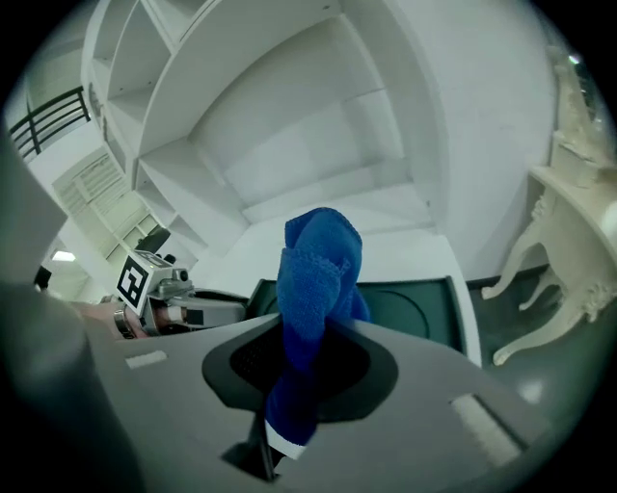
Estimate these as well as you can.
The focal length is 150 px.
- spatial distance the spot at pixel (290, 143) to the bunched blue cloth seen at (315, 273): 18 inches.
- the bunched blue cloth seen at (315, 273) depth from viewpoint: 3 inches.
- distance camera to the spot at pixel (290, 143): 16 inches.
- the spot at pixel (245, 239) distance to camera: 23 inches.
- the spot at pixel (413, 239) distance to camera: 10 inches.
